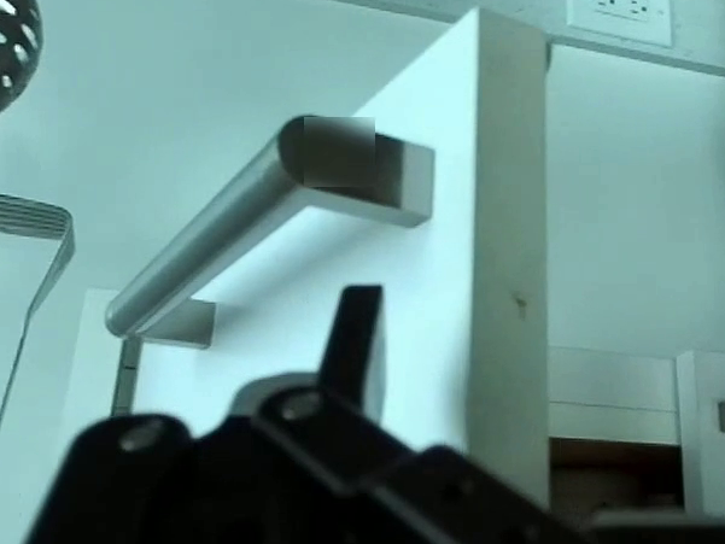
[INFO] viewer distance to the white cabinet door at (510,261): 18 centimetres
[INFO] the white cabinet door at (510,261) / the surface at (386,223) distance: 3 centimetres
[INFO] est. distance the surface at (455,376) to the surface at (678,426): 37 centimetres
[INFO] the surface at (158,186) distance to camera: 78 centimetres
[INFO] depth to the surface at (386,223): 20 centimetres
[INFO] real distance the surface at (288,285) to the surface at (141,95): 58 centimetres
[INFO] deeper of the surface at (141,95) and the surface at (473,300): the surface at (141,95)
